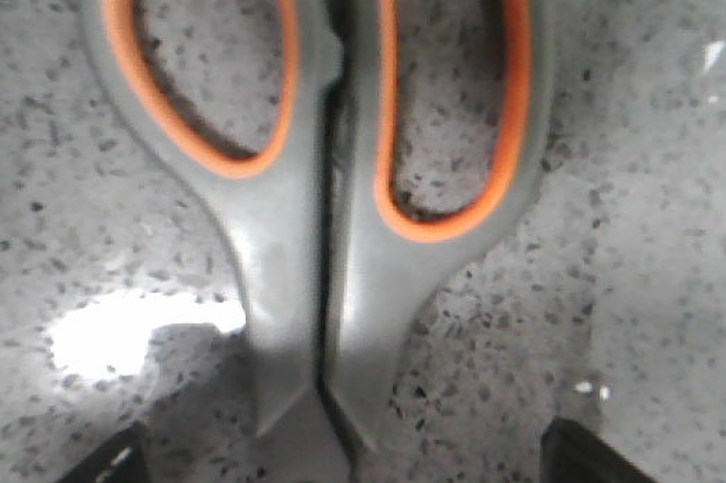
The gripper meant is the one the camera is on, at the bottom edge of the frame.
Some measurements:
Which direction along each gripper axis, and how far, to get the fingertips on the scissors at (333, 299)? Estimate: 0.003 m left, 0.027 m up and 0.012 m forward.
